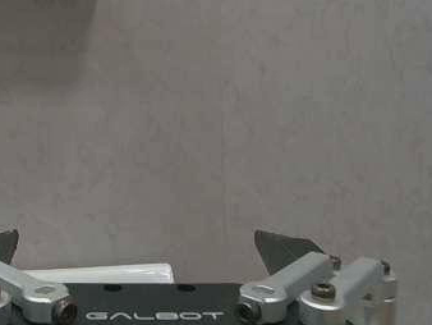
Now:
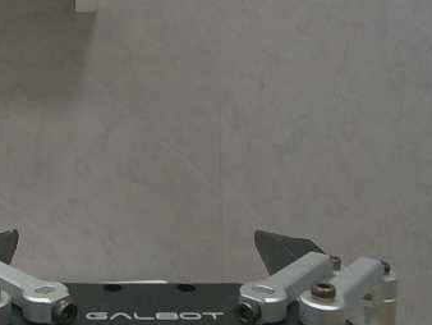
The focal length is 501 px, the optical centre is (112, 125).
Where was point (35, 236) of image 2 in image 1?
[37, 220]
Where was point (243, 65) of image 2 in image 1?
[243, 48]
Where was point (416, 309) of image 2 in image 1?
[419, 289]
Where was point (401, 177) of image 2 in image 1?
[403, 158]
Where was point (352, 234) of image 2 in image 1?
[354, 216]
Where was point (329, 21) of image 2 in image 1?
[329, 2]
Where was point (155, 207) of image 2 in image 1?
[157, 191]
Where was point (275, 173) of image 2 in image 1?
[276, 155]
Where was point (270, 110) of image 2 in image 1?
[271, 93]
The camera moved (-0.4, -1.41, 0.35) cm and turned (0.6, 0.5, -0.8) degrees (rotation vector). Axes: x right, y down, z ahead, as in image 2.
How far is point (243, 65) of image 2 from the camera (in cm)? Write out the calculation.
Same point in image 1: (243, 48)
Lens distortion: small
With the camera's turn undone = (243, 48) rotated by (-0.6, -0.5, 0.8) degrees = (239, 55)
Shift in y = 55 − 65 = -10 px
Pixels from centre = 55 − 125 = -70 px
Depth = (focal length × move down − pixels from centre × move ahead) / shift = (501 × (-1.41) − (-70) × 0.35) / (-10) = (-706.41 − (-24.5)) / (-10) = -681.91 / (-10) = 68.2 cm
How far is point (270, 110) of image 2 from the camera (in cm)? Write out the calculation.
Same point in image 1: (271, 93)
Lens distortion: small
With the camera's turn undone = (271, 93) rotated by (-0.6, -0.5, 0.8) degrees = (267, 101)
Shift in y = 101 − 110 = -9 px, too small to triangulate
Depth by eye ≈ 68.4 cm
